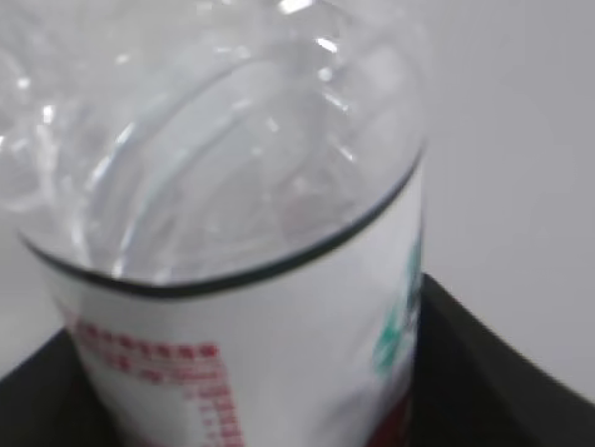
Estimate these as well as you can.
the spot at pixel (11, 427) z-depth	72 mm.
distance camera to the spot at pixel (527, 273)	322 mm.
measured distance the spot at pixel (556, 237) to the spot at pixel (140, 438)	282 mm.
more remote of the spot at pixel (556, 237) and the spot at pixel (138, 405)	The spot at pixel (556, 237).
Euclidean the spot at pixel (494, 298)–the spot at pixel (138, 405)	279 mm.
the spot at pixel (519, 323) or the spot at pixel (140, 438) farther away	The spot at pixel (519, 323).
